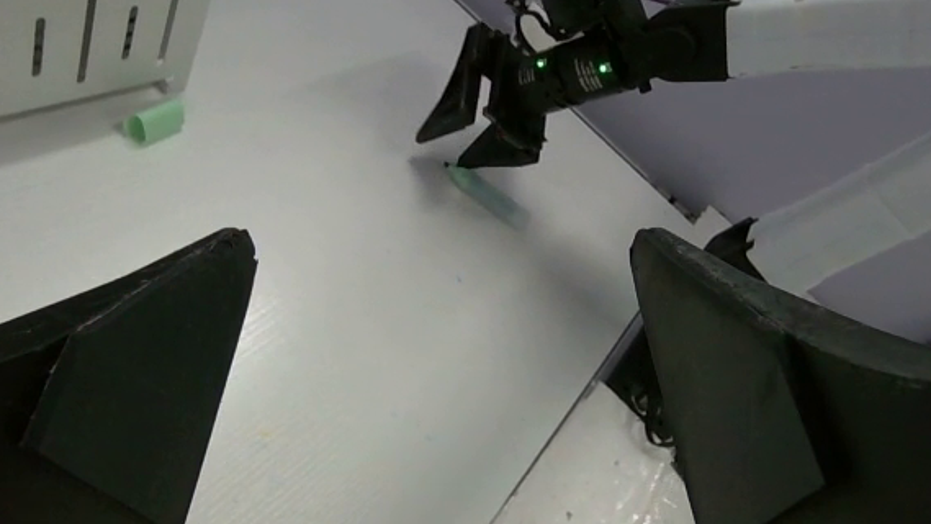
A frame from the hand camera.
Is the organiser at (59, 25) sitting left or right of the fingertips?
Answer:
left
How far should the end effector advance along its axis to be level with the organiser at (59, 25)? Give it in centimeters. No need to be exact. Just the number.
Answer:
25
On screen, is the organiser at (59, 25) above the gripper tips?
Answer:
yes
